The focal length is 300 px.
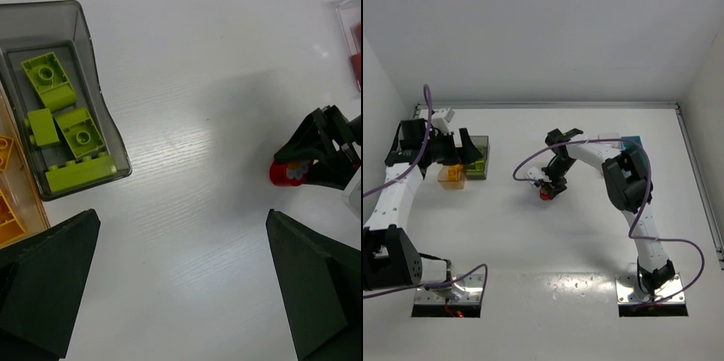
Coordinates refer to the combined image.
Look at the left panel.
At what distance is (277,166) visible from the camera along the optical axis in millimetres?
394

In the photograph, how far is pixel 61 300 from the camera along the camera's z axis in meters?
0.11

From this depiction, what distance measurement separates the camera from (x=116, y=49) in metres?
0.34

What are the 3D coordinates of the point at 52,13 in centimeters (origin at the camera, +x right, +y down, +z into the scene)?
(-11.2, -14.6, 26.1)

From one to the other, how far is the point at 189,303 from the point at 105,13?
0.35 meters

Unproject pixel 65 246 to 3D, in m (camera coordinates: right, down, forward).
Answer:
(-0.044, 0.025, 0.116)

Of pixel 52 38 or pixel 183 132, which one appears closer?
pixel 52 38

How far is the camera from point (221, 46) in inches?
15.16

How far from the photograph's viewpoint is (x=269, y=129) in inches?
16.16

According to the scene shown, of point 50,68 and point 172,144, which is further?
point 172,144

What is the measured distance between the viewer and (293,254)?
0.355ft

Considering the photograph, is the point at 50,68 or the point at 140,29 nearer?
the point at 50,68

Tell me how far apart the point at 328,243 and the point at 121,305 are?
11.23 inches

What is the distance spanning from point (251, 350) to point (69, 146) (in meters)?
0.34

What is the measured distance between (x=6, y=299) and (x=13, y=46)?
0.29m

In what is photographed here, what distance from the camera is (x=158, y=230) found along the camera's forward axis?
1.138 ft

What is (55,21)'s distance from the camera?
0.897 feet
